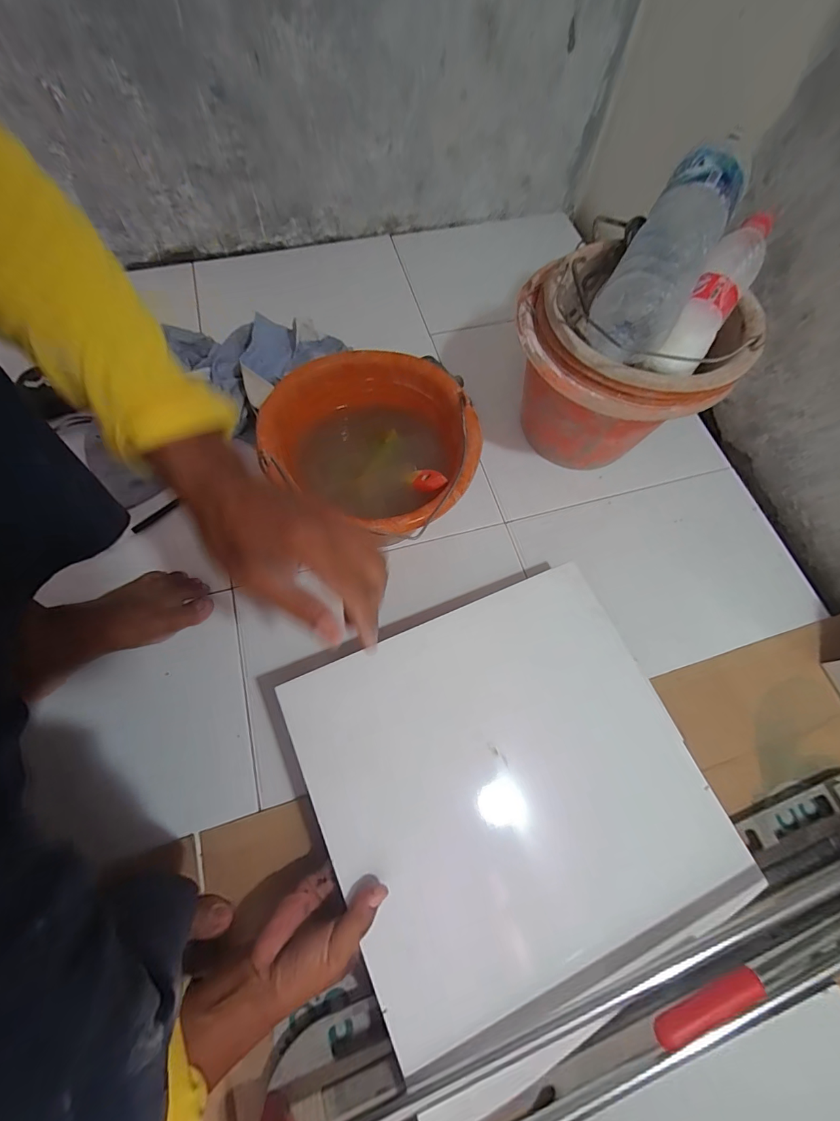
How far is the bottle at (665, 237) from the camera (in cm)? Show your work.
Opposite edges: (734, 140), (605, 358)
Physical size ≈ 28.1 cm
Apparent size = √((734 − 605)² + (358 − 140)²) = 253 px
Focal length ≈ 420 px
Distance = focal length × physical size / apparent size = 420 × 28.1 / 253 = 46.6 cm
